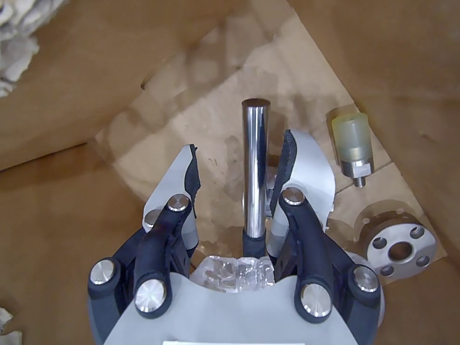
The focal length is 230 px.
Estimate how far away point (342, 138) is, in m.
0.171
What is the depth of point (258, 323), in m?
0.068
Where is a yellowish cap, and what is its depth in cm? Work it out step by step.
Pixel: (352, 144)
Endpoints: (335, 151), (371, 146)
Apparent span = sqrt((371 - 335)**2 + (151 - 146)**2) = 36 px
Physical span ~ 2.7 cm
Depth = focal length * physical span / apparent span = 230 * 2.7 / 36 = 17.2 cm
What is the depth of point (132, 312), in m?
0.069
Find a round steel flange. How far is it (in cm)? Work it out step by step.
Pixel: (398, 252)
Endpoints: (366, 257), (432, 234)
Apparent span = sqrt((432 - 366)**2 + (257 - 234)**2) = 70 px
Physical span ~ 5.8 cm
Depth = focal length * physical span / apparent span = 230 * 5.8 / 70 = 19.1 cm
